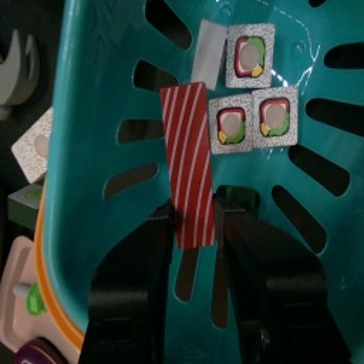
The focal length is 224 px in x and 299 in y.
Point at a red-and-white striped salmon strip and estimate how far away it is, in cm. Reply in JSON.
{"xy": [189, 165], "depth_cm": 12.7}
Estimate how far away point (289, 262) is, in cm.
7.5
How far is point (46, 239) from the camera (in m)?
0.117
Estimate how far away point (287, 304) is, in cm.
7.1
